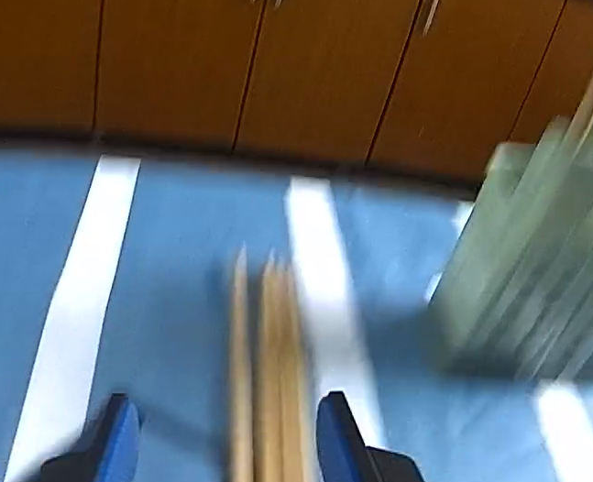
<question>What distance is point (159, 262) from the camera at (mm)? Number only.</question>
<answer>304</answer>
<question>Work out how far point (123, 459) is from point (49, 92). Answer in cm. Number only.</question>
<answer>140.0</answer>
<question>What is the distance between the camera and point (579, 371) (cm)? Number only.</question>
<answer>29.3</answer>
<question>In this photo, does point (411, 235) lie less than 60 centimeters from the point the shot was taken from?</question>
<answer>Yes</answer>
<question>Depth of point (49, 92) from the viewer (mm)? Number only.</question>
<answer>1297</answer>
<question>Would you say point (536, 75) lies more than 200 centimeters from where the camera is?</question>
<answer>No</answer>
